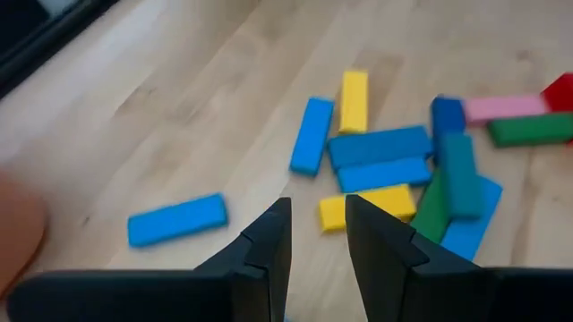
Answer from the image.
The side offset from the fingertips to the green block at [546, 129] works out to 22.2 centimeters to the right.
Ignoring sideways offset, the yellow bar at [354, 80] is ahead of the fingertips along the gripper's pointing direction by 20.3 centimeters.
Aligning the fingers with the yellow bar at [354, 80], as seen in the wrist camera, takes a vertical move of 3.5 centimeters up.
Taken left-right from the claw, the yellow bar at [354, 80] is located 5.5 centimeters to the right.
